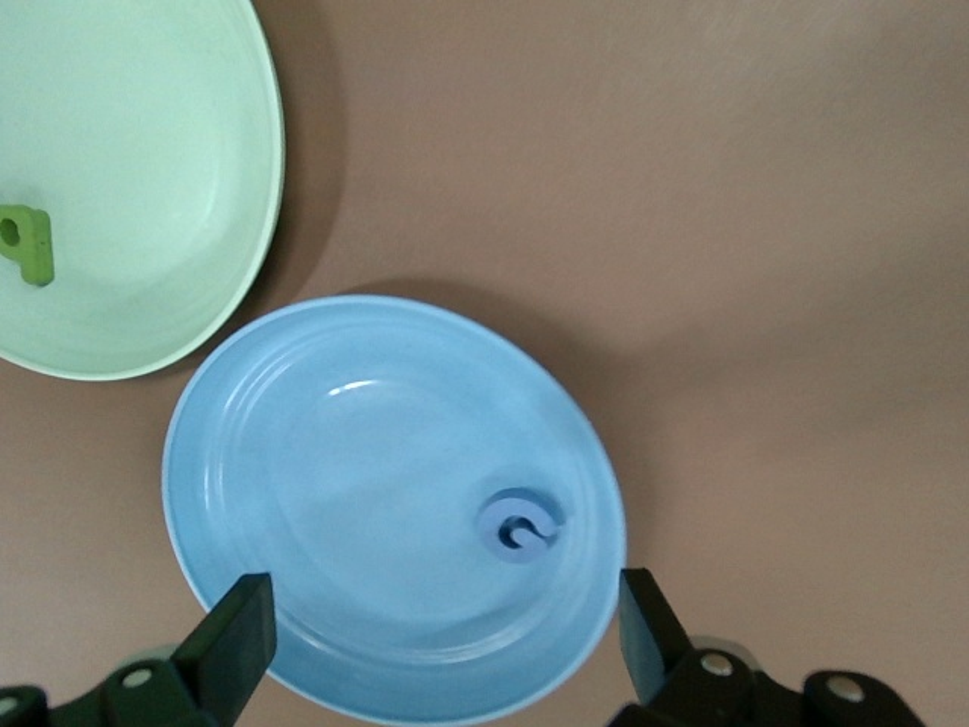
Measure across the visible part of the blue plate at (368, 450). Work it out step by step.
Actual span ≈ 19.3 cm
Opposite edges: (228, 341), (565, 679)
Span in the image = sqrt((565 - 228)^2 + (679 - 341)^2) = 477 px
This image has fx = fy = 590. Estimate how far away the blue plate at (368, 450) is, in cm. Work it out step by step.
Distance from the camera = focal length * actual span / span in the image = 590 * 19.3 / 477 = 23.9 cm
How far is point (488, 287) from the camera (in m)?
0.23
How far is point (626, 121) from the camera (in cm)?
20.9
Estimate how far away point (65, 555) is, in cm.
31.4
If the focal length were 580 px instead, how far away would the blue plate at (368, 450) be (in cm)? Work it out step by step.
Distance from the camera = focal length * actual span / span in the image = 580 * 19.3 / 477 = 23.5 cm
